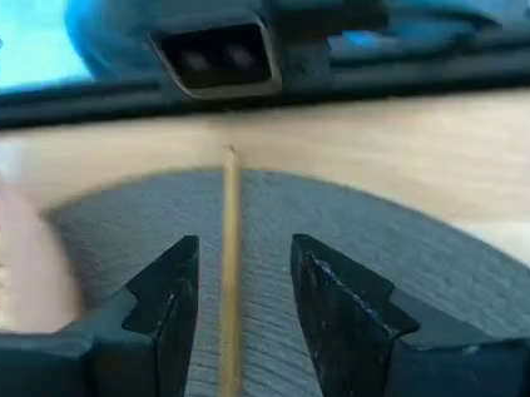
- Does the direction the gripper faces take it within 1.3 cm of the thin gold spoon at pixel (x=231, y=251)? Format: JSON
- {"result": false}
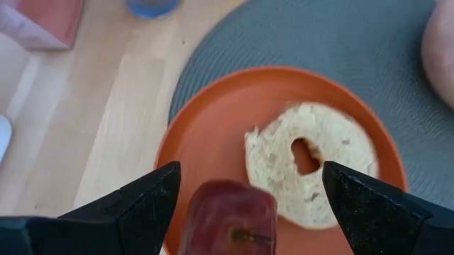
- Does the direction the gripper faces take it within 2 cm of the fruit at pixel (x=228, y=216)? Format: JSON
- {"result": false}
